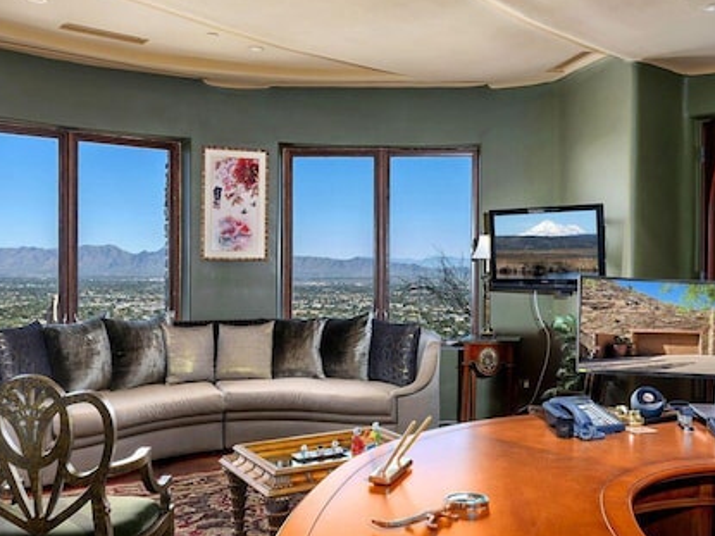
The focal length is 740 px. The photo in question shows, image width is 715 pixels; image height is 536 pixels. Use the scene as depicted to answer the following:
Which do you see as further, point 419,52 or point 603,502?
point 419,52

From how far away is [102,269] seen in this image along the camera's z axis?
582 cm

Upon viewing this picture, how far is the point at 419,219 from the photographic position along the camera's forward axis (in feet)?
20.6

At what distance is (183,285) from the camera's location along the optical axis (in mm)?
6050

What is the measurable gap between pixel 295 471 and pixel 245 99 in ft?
12.8

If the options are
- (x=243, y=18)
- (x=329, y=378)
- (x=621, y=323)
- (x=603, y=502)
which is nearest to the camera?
(x=603, y=502)

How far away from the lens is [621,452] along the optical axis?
2225 mm

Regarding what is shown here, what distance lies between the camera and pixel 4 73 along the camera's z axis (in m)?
5.27

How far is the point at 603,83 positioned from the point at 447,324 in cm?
231

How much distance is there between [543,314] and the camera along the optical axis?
582 centimetres

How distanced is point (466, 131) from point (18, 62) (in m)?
3.35

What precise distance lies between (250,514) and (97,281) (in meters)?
2.69

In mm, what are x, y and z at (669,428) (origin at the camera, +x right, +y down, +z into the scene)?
(1121, 576, 2597)

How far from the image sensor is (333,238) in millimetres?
6333

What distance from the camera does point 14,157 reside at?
215 inches

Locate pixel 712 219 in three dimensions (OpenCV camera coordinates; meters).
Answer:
(2.42, -0.33, 4.93)

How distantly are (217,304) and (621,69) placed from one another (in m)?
3.52

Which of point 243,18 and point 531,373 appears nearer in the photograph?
point 243,18

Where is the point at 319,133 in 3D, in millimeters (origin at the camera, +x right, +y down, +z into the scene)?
(-310, -1119, 6255)

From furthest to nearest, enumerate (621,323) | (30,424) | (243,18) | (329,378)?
(329,378)
(243,18)
(621,323)
(30,424)

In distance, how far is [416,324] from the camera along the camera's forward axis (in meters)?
5.54

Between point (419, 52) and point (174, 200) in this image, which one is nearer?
point (419, 52)

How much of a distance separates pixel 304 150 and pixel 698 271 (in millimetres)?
3269
